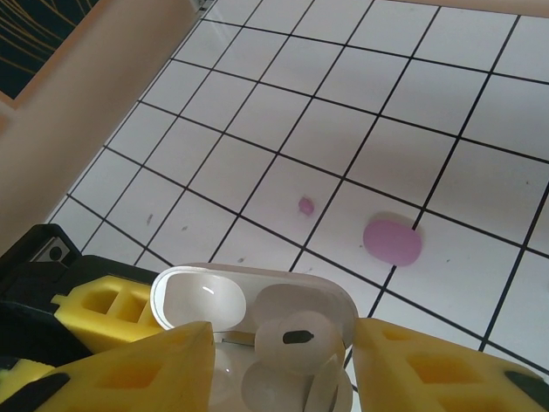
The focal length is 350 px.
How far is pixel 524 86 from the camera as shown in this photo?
0.401 m

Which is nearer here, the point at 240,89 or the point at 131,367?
the point at 131,367

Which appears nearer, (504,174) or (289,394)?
(289,394)

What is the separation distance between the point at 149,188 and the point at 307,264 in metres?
0.273

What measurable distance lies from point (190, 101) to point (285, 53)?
6.76 inches

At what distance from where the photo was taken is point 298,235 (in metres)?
0.414

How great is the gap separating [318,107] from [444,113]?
0.162 m

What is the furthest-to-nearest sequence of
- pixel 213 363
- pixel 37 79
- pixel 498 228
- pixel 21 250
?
1. pixel 37 79
2. pixel 498 228
3. pixel 21 250
4. pixel 213 363

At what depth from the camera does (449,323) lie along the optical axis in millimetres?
329

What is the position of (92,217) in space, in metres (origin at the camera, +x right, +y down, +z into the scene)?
(-0.282, 0.018, 0.530)

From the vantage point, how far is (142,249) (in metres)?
0.476

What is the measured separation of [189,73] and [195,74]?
0.014m

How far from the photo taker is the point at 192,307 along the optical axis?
0.102 meters

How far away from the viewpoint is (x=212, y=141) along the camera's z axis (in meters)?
0.517

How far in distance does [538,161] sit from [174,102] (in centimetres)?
51.3

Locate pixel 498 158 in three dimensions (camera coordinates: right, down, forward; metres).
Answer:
(0.248, -0.053, 0.378)

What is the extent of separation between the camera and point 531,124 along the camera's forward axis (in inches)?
15.02

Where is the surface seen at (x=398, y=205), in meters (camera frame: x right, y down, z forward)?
(0.141, 0.000, 0.391)

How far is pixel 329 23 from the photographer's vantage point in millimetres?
543

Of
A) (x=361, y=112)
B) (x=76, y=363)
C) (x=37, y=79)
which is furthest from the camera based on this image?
(x=37, y=79)

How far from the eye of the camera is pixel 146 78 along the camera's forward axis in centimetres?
63.4

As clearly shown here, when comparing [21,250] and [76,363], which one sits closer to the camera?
[76,363]

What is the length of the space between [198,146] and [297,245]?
22.7 centimetres
